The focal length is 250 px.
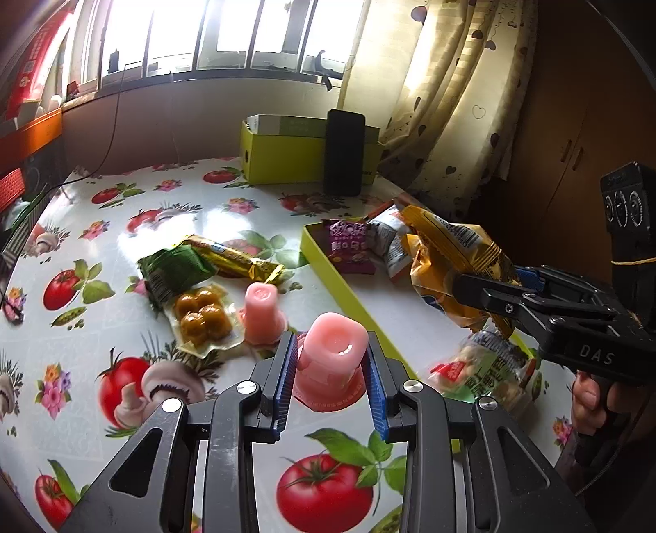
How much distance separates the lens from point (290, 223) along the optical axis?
0.350 meters

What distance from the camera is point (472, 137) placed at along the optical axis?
2.290 ft

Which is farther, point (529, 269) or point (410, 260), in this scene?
point (410, 260)

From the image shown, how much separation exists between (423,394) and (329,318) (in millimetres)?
48

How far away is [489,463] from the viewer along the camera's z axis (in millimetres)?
40

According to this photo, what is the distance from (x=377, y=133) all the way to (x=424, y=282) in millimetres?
414

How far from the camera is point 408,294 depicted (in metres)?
0.284

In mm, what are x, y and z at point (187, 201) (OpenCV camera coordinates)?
(-221, -118, 349)

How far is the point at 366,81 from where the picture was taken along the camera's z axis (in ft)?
1.603

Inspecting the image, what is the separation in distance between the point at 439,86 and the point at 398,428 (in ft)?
2.609

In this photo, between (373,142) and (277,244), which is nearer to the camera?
(277,244)

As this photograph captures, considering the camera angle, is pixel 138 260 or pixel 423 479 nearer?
pixel 423 479

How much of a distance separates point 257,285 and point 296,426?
11.5cm

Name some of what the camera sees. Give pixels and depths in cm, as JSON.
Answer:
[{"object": "pink jelly cup", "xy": [333, 353], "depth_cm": 9.4}, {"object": "dark phone", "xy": [345, 152], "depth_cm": 41.6}, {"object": "yellow box", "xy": [295, 160], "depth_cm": 42.0}, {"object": "green packet", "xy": [176, 269], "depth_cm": 21.0}, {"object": "purple packet", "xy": [351, 246], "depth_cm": 27.5}, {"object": "green-and-white bag", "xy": [480, 369], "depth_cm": 15.9}]

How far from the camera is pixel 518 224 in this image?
76.9cm

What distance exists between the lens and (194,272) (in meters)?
0.216

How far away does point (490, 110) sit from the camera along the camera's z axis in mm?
597

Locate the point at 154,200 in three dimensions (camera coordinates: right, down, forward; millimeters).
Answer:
(-286, -124, 335)
